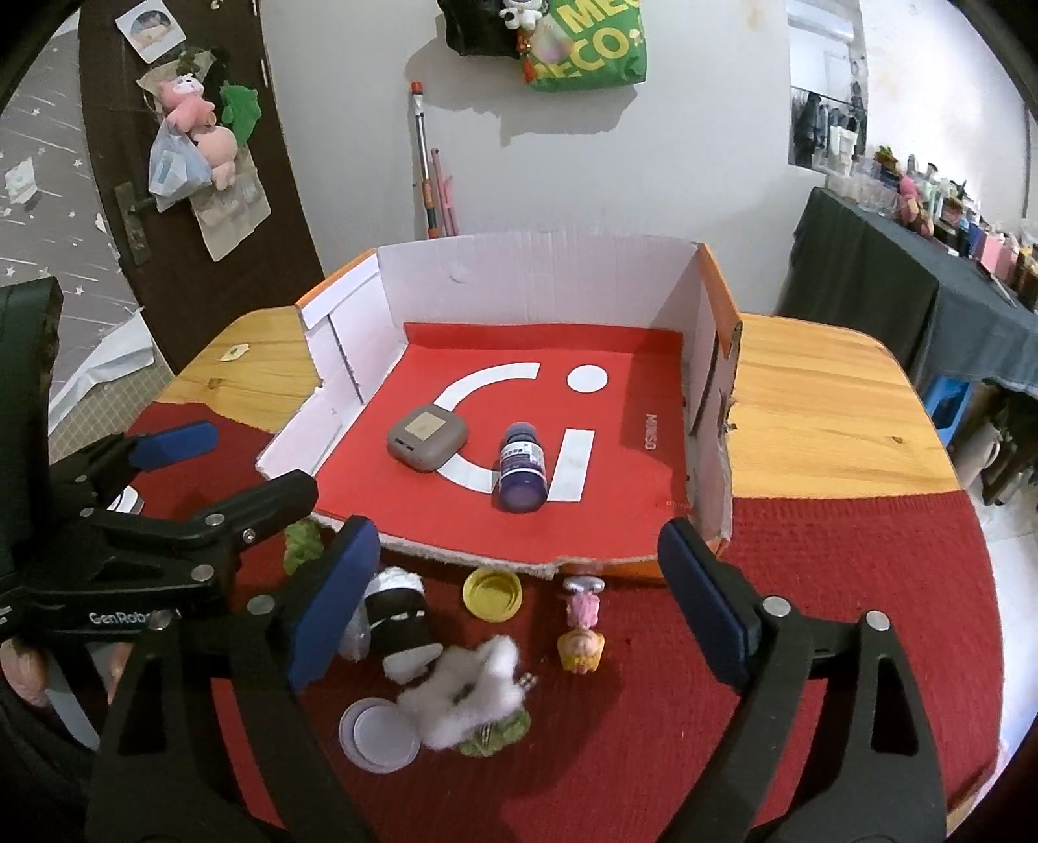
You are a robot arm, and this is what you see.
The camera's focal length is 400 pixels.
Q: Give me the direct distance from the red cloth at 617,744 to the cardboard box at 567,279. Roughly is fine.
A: About 31 cm.
